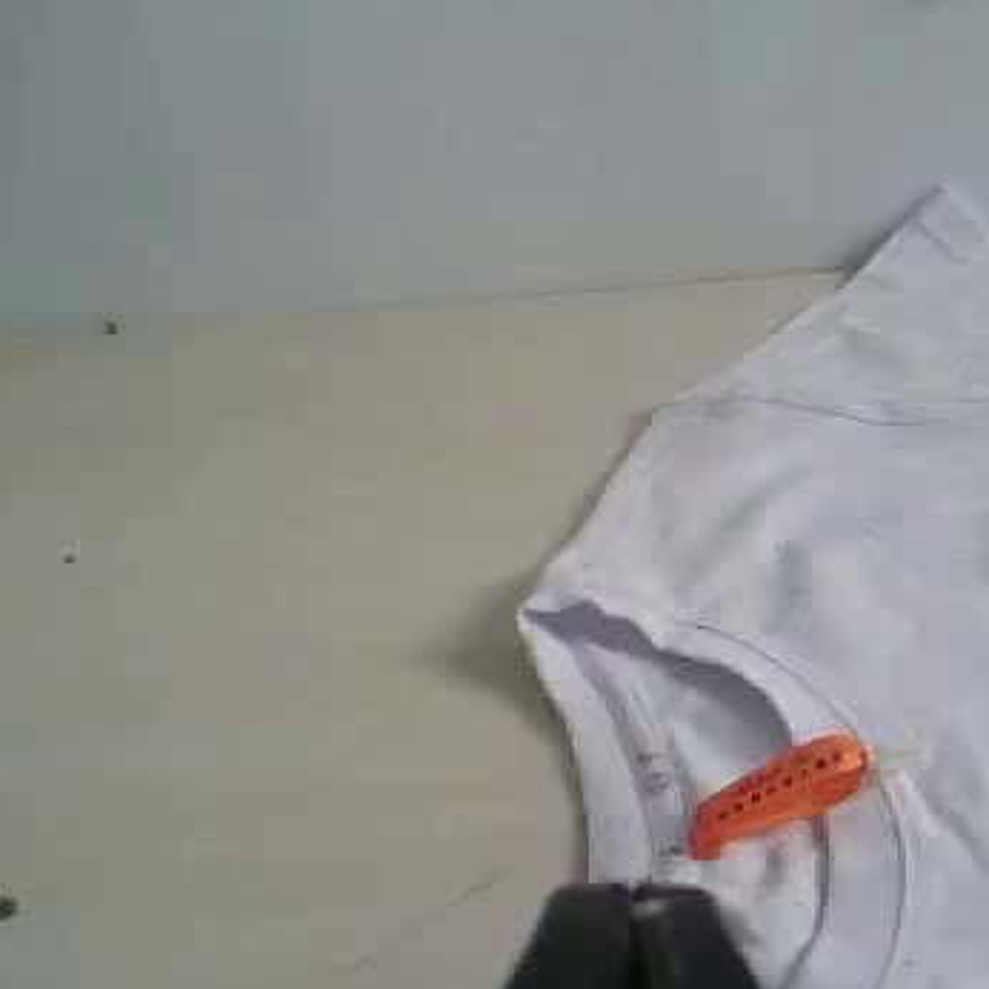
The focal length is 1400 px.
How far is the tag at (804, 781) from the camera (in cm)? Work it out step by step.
Physical size ≈ 5.0 cm
Edge pixels: (691, 828), (870, 754)
Size in the image = √((870 − 691)² + (828 − 754)²) = 194 px
Depth = focal length × physical size ÷ size in the image = 1400 × 5.0 ÷ 194 = 36.1 cm
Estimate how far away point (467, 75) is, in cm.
60.5
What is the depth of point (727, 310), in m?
0.635
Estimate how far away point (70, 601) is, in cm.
48.0
